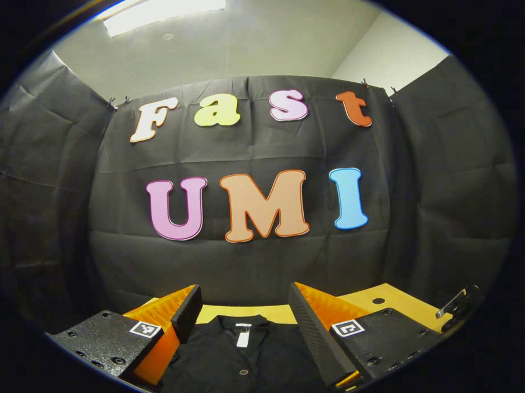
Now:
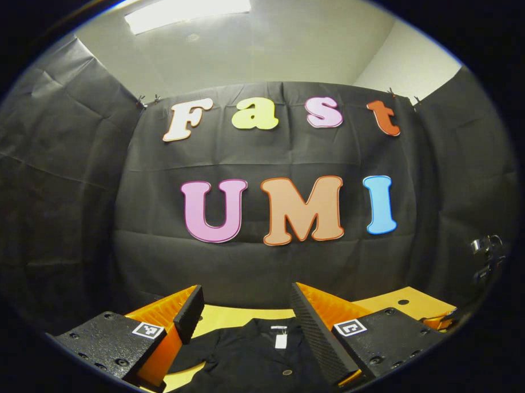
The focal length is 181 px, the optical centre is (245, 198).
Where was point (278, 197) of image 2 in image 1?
[238, 193]
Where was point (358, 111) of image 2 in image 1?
[326, 102]
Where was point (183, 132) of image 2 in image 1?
[148, 132]
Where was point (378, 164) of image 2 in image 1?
[346, 156]
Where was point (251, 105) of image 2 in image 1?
[214, 102]
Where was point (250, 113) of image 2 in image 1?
[212, 110]
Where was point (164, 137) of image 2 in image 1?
[131, 138]
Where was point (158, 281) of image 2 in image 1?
[132, 281]
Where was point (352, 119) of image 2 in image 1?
[318, 111]
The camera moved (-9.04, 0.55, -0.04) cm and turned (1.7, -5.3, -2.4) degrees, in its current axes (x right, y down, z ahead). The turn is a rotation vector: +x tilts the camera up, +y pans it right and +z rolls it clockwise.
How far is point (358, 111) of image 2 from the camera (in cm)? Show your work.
In image 1: (326, 102)
Lens distortion: too large to triangulate
Estimated depth ~ 70.3 cm
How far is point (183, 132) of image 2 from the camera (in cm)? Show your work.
In image 1: (148, 132)
Lens distortion: too large to triangulate
Estimated depth ~ 87.5 cm
